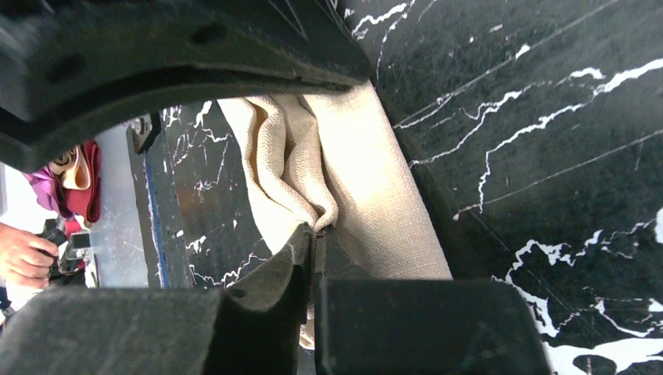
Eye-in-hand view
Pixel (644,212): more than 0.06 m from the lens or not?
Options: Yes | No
Yes
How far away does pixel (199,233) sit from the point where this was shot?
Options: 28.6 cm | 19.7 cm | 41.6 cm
28.6 cm
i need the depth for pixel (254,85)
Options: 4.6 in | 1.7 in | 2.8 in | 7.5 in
4.6 in
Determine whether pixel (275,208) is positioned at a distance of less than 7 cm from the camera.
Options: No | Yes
No
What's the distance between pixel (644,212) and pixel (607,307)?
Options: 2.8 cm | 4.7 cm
2.8 cm
